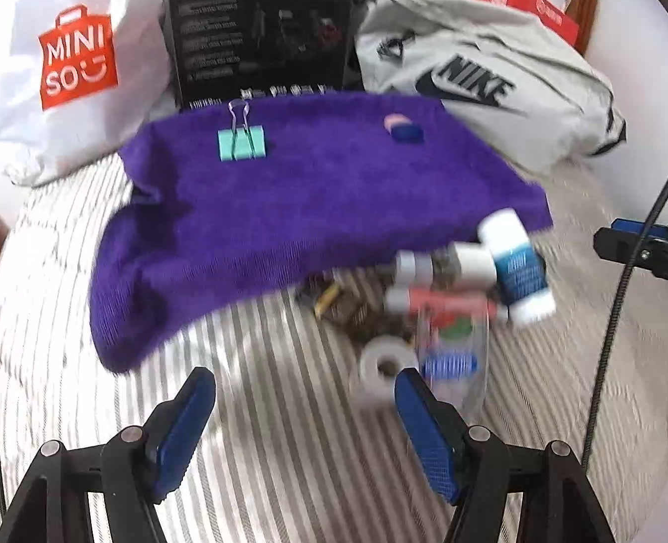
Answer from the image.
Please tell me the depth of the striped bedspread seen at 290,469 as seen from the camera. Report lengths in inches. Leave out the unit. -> 4.9
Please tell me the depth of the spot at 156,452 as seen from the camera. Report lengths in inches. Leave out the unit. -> 2.3
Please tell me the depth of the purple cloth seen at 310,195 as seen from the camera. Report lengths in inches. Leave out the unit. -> 9.2
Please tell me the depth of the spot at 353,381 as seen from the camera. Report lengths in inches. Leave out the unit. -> 6.1
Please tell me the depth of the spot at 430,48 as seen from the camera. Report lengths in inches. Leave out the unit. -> 11.7
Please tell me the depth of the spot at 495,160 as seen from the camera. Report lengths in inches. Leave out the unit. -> 10.5
